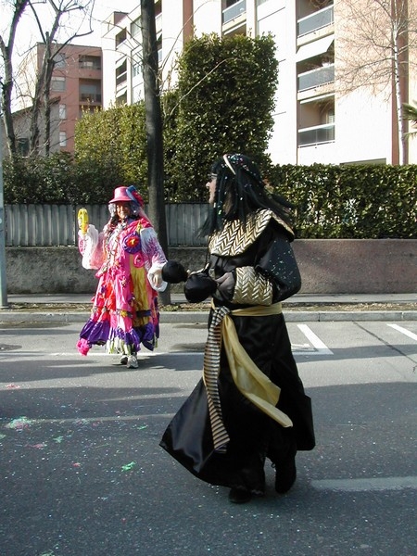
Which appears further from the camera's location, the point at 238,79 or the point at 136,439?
the point at 238,79

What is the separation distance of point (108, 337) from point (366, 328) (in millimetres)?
4540

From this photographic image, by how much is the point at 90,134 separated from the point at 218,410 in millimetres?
21341

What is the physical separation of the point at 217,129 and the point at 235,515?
11.5 metres

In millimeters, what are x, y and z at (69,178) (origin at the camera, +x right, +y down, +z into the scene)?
(-2863, -2045, 14094)

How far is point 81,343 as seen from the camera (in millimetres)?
6770

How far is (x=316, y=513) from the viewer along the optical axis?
11.0 feet

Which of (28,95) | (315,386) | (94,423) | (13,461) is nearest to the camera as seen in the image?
(13,461)

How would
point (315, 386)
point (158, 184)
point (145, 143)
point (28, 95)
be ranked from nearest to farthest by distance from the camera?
point (315, 386) → point (158, 184) → point (145, 143) → point (28, 95)

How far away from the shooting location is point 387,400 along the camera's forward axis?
18.4ft

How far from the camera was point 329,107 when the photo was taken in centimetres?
2856

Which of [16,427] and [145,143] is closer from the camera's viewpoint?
[16,427]

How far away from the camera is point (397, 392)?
586 centimetres

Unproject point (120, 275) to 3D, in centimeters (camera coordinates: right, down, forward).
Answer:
(-85, -2, 662)

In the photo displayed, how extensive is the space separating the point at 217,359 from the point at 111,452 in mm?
1314

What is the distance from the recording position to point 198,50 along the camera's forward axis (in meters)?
14.1

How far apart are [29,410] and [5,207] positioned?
9.32 meters

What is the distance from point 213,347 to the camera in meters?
3.41

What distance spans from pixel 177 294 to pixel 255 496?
9.99 meters

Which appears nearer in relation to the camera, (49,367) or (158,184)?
(49,367)

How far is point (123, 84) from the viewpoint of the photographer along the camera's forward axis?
51.0 meters

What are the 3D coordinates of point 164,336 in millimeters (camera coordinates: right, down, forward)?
(-590, 788, 9195)

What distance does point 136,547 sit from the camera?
3033mm
